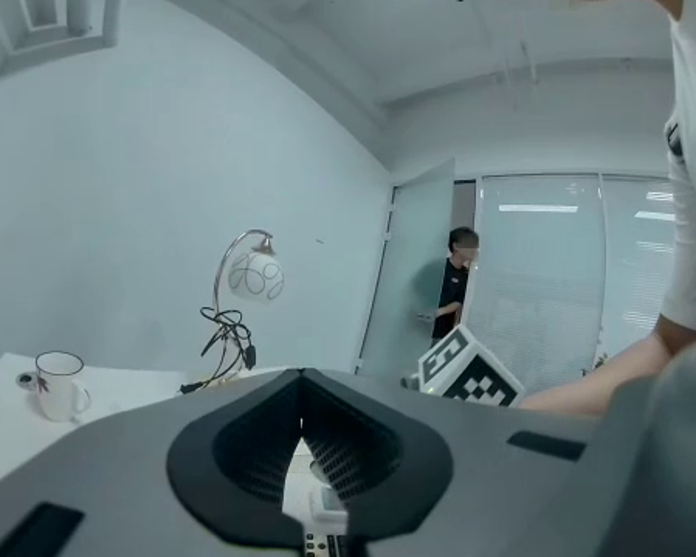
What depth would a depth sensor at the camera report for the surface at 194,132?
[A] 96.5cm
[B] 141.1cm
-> A
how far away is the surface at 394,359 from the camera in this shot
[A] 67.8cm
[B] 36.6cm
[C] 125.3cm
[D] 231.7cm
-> D
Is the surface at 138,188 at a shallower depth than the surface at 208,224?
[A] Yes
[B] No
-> A
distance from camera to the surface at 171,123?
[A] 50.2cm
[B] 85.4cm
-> B
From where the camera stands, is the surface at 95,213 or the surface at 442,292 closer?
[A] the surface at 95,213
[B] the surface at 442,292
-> A
